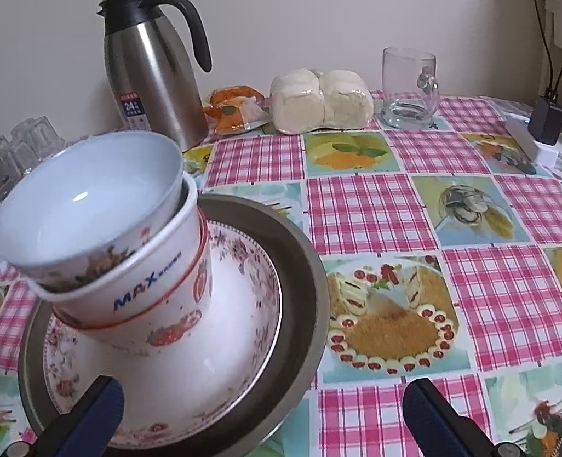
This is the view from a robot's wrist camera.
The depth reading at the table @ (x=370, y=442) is 177 mm.
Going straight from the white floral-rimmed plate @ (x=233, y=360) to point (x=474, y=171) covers 367 mm.
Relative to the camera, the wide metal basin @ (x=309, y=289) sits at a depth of 203 mm.
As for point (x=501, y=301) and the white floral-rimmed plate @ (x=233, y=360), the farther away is point (x=501, y=301).
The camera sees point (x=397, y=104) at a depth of 460 mm.
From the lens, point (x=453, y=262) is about 280 mm away.
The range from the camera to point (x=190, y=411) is 172 mm.
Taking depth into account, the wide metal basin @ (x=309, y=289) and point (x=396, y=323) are 89 mm apart.
